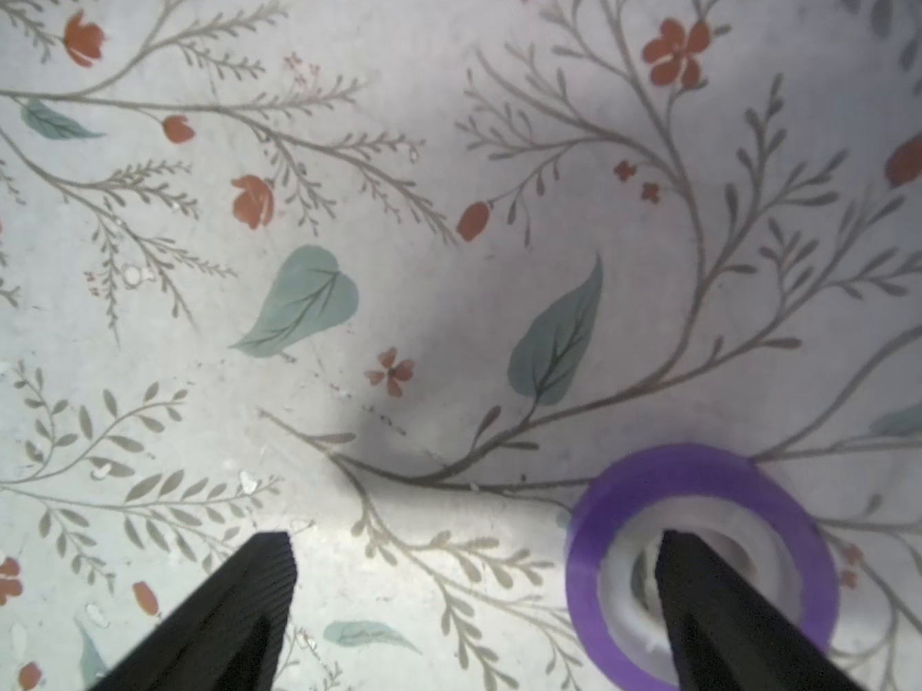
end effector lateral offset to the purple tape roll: Right 0.04 m
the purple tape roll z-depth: 0.10 m
